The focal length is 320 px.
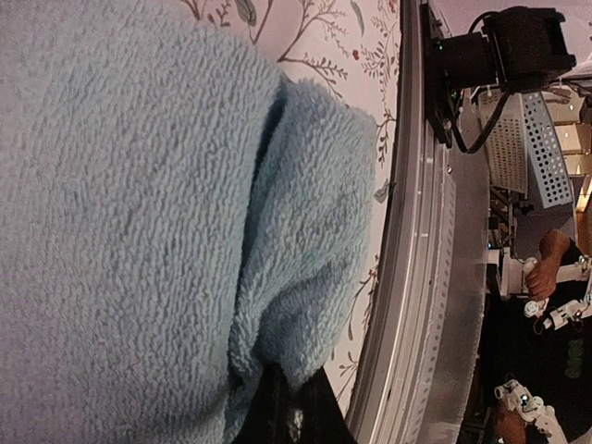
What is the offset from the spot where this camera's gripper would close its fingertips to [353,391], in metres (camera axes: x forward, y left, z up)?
(0.071, -0.035, -0.051)

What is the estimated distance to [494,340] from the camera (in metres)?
0.738

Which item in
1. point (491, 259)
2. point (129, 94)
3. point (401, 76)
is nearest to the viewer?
point (129, 94)

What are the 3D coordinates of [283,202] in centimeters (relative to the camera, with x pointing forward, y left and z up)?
(8.1, 0.2, 0.4)

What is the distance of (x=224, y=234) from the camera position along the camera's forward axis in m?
0.073

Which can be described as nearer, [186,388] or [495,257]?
[186,388]

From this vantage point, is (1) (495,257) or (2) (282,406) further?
(1) (495,257)

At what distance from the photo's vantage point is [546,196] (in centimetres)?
55.7

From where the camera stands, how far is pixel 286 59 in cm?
12.3

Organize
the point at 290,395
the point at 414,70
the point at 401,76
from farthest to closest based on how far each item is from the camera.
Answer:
the point at 414,70 > the point at 401,76 > the point at 290,395

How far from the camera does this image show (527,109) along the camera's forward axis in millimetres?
529

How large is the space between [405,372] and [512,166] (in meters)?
0.648

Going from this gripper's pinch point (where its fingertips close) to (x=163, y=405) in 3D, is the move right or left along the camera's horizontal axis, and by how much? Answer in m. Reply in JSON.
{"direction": "left", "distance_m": 0.032}

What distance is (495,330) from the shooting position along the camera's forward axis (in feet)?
2.450

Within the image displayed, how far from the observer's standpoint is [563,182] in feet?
1.718

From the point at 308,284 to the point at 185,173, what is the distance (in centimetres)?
4.5

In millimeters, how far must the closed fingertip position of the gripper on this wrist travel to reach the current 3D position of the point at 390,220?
131

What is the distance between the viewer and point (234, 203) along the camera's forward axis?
7.5cm

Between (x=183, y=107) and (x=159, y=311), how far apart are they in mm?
46

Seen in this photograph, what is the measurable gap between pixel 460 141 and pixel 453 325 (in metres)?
0.223

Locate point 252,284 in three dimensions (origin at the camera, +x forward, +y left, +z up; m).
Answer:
(0.081, 0.011, -0.018)

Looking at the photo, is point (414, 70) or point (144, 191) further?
point (414, 70)

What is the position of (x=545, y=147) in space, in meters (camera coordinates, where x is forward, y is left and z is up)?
(0.531, -0.557, 0.155)

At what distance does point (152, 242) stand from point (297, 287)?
0.042 metres

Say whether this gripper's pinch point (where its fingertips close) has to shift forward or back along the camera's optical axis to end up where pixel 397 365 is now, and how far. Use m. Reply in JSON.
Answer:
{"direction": "forward", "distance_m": 0.113}

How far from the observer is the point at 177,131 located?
6.5 centimetres

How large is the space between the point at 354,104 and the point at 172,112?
12.4cm
